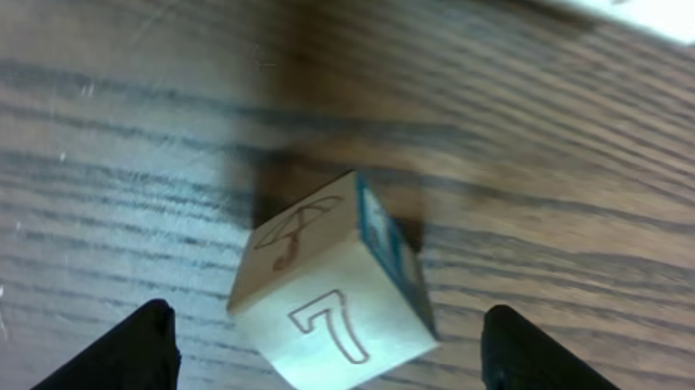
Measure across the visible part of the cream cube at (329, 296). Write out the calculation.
Real span ≈ 3.9 cm
Opposite edges: (280, 216), (378, 375)
Apparent span = √((378 − 280)² + (375 − 216)²) = 187 px
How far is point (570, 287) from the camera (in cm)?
12.5
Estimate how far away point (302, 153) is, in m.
0.112
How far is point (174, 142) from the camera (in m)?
0.111
